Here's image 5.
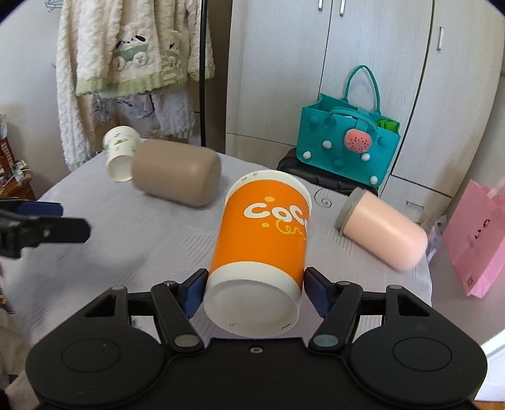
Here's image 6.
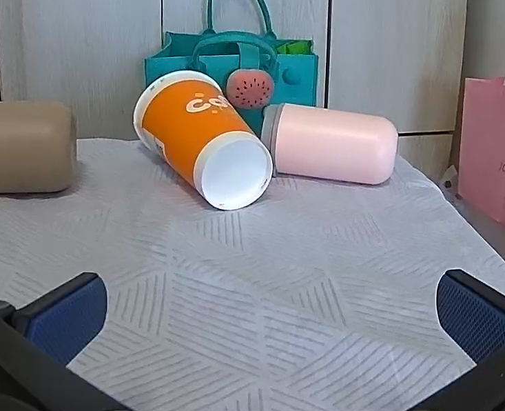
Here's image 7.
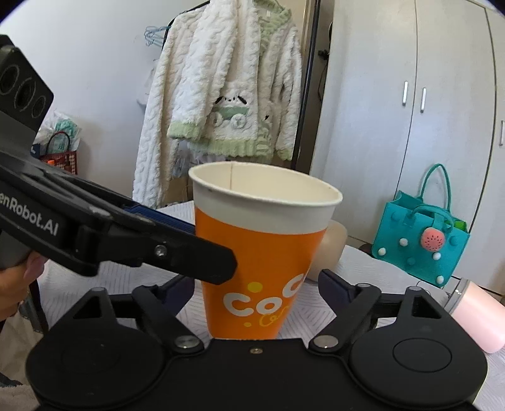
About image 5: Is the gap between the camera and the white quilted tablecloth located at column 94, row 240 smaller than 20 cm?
Nope
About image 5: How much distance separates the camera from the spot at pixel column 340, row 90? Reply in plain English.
The camera is 68.1 cm from the spot at pixel column 340, row 90.
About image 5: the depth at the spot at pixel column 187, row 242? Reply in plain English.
25.4 cm, roughly.
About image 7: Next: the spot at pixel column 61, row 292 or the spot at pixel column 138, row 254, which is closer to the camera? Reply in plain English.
The spot at pixel column 138, row 254 is closest.
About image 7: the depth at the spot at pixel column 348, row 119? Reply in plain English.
It's about 76.4 cm away.
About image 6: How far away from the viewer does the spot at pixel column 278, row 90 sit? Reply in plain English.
I'd estimate 85.3 cm.
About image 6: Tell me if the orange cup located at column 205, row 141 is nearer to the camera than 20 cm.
Nope
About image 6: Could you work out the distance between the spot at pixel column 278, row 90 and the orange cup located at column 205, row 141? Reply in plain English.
Around 51.2 cm.
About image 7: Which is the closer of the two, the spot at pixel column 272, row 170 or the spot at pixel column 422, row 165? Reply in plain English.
Going with the spot at pixel column 272, row 170.
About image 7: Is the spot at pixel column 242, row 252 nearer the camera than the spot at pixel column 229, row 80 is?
Yep
